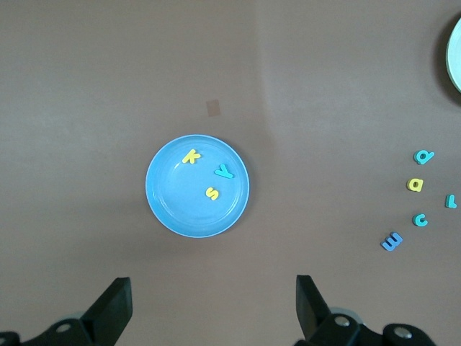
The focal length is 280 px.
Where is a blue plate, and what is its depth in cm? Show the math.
Location: (198, 185)
Edge pixels: (145, 185), (249, 185)
Apparent size = 249 - 145 = 104 px
Actual size ≈ 19.8 cm
Depth = focal length × actual size / apparent size = 280 × 19.8 / 104 = 53.3 cm
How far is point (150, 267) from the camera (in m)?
0.573
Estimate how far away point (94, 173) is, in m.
0.558
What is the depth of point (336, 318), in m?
0.106
